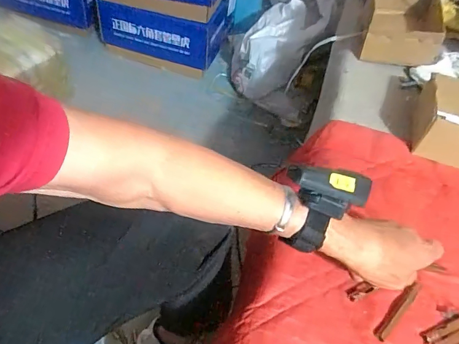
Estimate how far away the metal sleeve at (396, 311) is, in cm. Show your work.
Edge pixels: (417, 282), (376, 338)
Physical size ~ 7.3 cm
Size in pixels = sqrt((417 - 376)**2 + (338 - 282)**2) = 69 px
Focal length ~ 370 px
Distance from the camera = focal length * physical size / size in pixels = 370 * 7.3 / 69 = 39.1 cm
